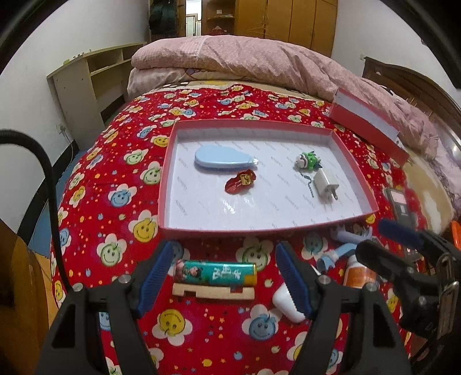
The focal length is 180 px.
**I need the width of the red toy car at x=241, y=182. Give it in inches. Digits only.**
1

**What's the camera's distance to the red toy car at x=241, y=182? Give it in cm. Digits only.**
21

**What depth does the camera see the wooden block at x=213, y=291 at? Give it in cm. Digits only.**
14

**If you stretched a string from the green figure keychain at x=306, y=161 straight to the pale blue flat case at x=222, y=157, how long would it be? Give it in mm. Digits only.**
122

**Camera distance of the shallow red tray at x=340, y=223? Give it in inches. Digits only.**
7

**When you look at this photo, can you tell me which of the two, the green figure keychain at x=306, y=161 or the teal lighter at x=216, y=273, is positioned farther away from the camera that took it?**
green figure keychain

